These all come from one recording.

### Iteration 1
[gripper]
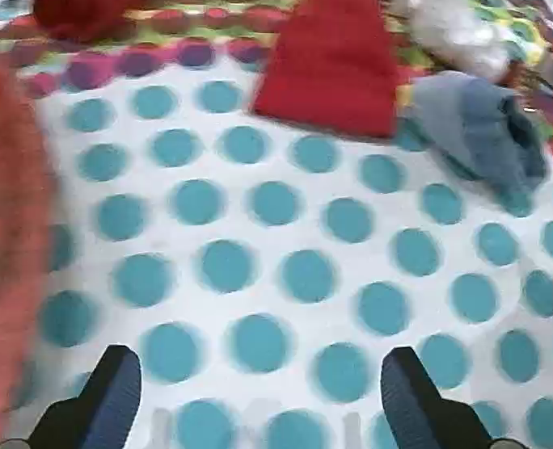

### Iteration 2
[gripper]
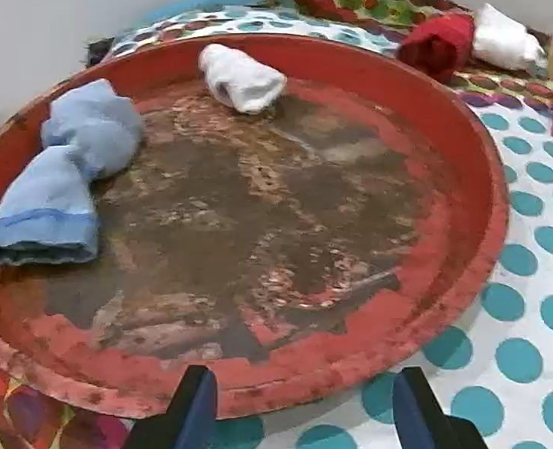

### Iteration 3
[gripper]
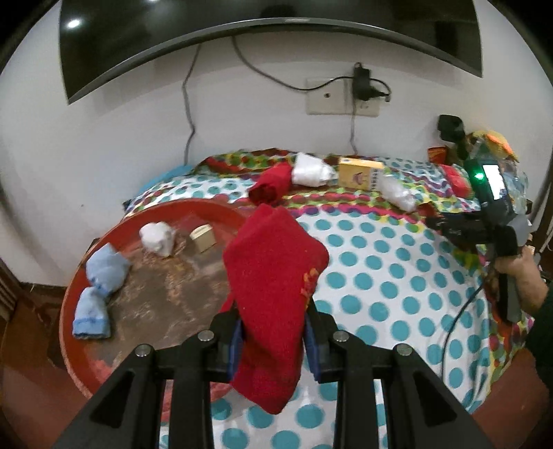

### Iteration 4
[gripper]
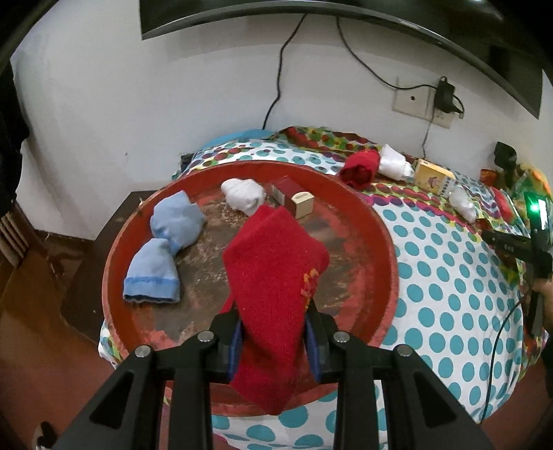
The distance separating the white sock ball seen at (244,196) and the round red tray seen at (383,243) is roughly 17.5 cm.
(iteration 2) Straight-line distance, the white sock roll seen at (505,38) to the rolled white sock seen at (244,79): 26.4 cm.
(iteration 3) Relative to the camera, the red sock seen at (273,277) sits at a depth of 9.5 cm.
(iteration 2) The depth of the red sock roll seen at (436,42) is 35.3 cm.
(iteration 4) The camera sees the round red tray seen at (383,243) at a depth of 20.7 cm.
